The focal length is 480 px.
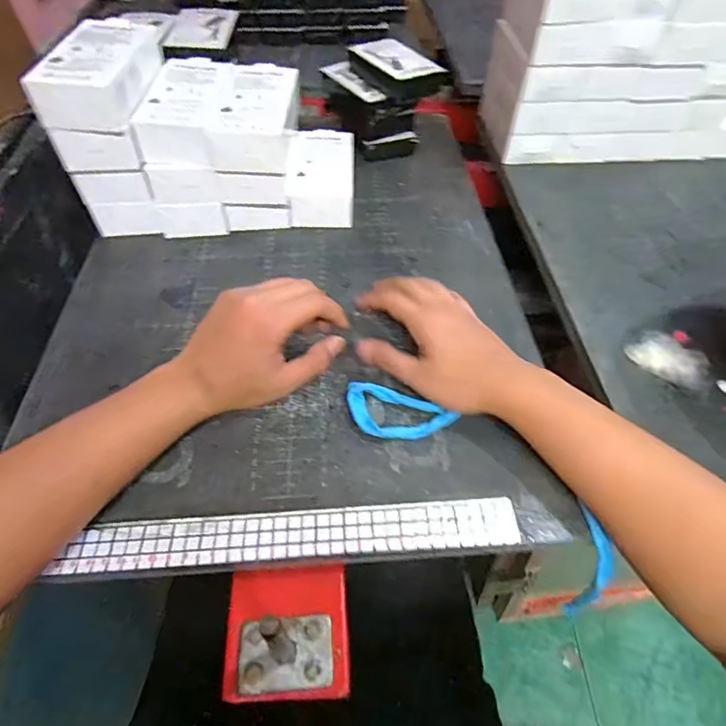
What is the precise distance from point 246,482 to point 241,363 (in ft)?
0.29

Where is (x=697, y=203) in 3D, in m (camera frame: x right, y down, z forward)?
(0.424, -0.202, 0.603)

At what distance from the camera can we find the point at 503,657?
3.298 ft

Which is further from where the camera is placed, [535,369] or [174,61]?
[174,61]

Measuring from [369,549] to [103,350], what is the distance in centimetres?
29.3

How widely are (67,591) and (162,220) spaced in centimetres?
51.8

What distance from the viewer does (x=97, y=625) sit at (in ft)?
2.21

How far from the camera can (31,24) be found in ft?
3.38

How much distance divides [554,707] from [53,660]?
89.9cm

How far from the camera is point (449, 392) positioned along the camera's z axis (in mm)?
380

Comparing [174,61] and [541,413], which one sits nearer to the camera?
[541,413]

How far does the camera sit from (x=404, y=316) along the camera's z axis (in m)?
0.40

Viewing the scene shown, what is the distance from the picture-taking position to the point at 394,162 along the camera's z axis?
2.100 ft

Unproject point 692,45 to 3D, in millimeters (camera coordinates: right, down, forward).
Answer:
(371, -357, 535)

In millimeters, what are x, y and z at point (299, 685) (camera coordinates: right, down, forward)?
(-40, 202, 297)

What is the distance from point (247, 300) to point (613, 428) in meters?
0.28

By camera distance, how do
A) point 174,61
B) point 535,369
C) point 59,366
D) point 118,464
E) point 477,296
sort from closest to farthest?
point 118,464, point 535,369, point 59,366, point 477,296, point 174,61

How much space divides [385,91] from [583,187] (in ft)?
0.89

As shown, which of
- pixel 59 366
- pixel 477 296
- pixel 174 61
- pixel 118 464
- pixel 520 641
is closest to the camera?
pixel 118 464

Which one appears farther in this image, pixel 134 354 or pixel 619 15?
pixel 619 15

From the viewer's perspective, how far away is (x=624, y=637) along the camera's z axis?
99.0 centimetres

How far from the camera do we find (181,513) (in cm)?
34.3

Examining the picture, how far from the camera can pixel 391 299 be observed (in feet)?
1.34
